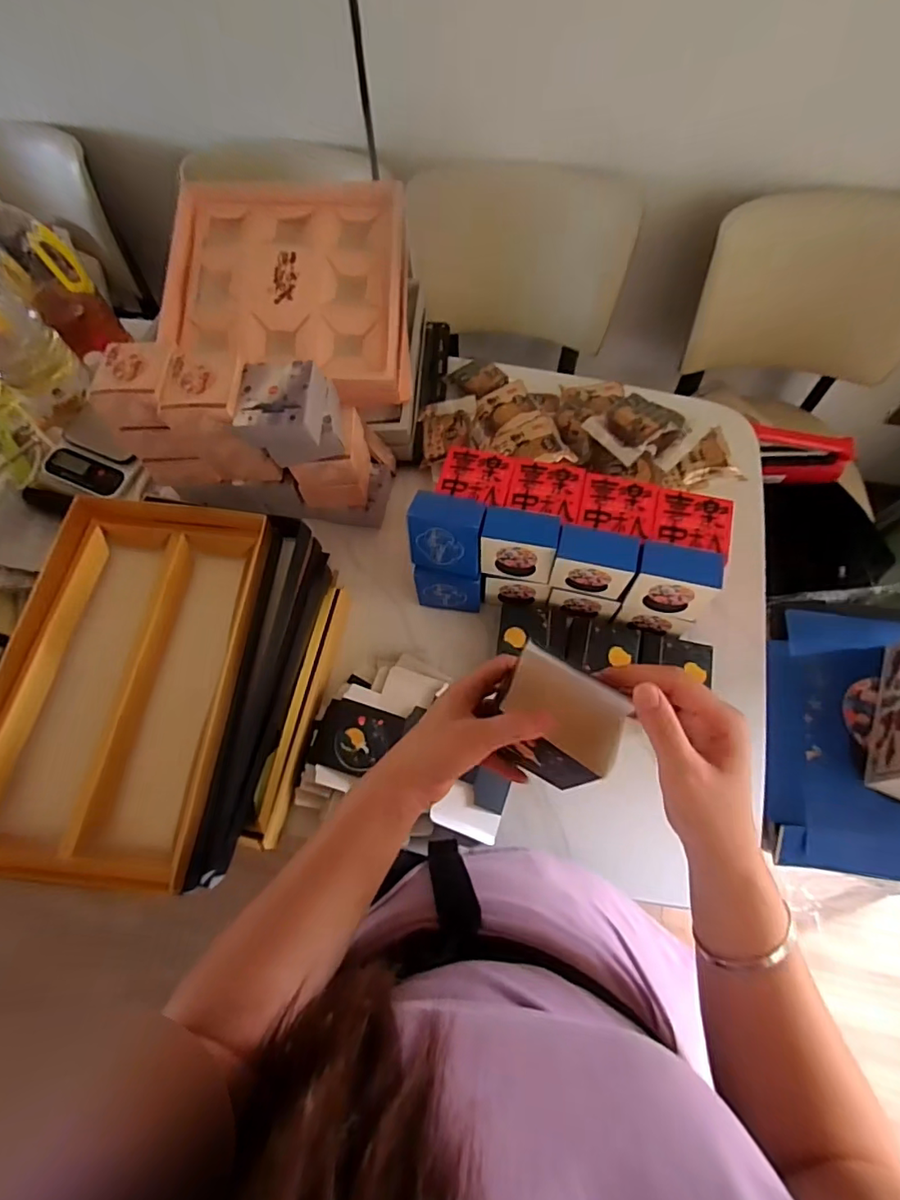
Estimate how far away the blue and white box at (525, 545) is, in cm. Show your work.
Edges: (480, 538), (556, 552)
Actual span ≈ 9.3 cm
Span in the image = √((556 - 480)² + (552 - 538)²) = 77 px
Focal length ≈ 540 px
Distance = focal length × actual span / span in the image = 540 × 9.3 / 77 = 65.2 cm
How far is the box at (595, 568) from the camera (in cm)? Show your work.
Edges: (556, 554), (636, 571)
Actual span ≈ 9.6 cm
Span in the image = √((636 - 556)² + (571 - 554)²) = 82 px
Distance = focal length × actual span / span in the image = 540 × 9.6 / 82 = 63.2 cm
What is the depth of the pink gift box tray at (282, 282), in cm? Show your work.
Edges: (162, 297), (407, 297)
Actual span ≈ 36.6 cm
Span in the image = 407 - 162 = 245 px
Distance = focal length × actual span / span in the image = 540 × 36.6 / 245 = 80.7 cm
